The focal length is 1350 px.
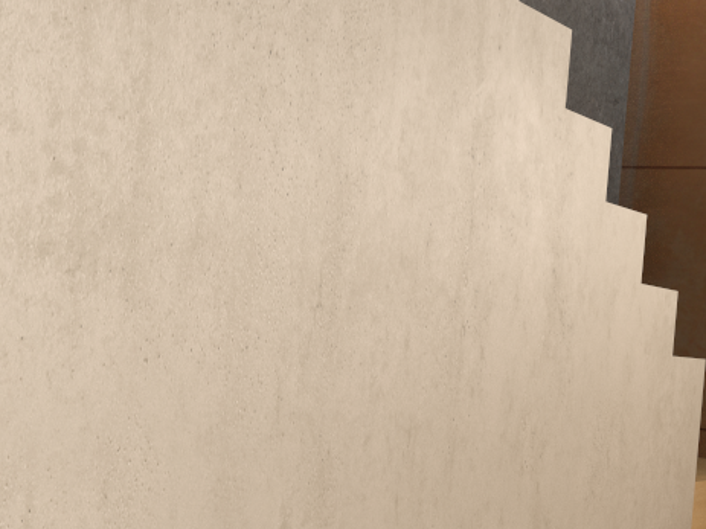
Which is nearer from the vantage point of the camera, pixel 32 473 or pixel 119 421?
pixel 32 473

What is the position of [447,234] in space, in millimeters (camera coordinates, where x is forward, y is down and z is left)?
(2706, -61, -189)

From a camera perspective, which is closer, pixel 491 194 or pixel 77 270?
pixel 77 270

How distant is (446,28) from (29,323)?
1.15 meters

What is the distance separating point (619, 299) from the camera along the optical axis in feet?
11.1

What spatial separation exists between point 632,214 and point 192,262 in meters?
1.60

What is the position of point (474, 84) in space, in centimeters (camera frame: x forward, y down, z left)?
(277, -37, -25)

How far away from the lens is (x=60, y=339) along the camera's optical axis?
191 centimetres

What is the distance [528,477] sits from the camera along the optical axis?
302 centimetres

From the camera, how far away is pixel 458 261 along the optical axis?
274 centimetres

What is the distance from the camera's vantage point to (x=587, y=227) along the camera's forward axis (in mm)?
3206

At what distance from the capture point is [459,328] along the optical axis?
109 inches

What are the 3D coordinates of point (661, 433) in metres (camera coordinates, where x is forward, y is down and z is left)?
(3.62, 0.46, -0.84)

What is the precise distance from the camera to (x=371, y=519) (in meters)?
2.53

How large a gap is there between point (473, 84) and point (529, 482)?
0.91m

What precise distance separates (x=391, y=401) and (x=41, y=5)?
1.04 metres

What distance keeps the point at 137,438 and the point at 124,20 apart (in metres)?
0.61

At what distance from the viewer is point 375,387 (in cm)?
253

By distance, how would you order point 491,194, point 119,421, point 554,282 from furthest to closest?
point 554,282
point 491,194
point 119,421

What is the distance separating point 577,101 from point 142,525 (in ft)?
10.4

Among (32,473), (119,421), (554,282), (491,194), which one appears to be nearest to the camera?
(32,473)

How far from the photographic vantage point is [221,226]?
2.17 metres
